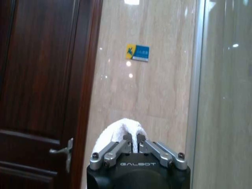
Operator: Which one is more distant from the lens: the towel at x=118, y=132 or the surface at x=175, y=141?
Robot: the surface at x=175, y=141
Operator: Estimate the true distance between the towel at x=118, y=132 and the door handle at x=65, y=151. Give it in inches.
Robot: around 26.7 inches
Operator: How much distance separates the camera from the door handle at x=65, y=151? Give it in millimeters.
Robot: around 753 millimeters
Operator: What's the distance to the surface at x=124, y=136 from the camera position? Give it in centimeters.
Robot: around 20.0 centimeters
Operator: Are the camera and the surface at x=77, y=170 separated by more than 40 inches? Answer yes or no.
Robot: no
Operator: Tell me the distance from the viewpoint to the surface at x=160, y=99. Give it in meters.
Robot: around 0.672 meters
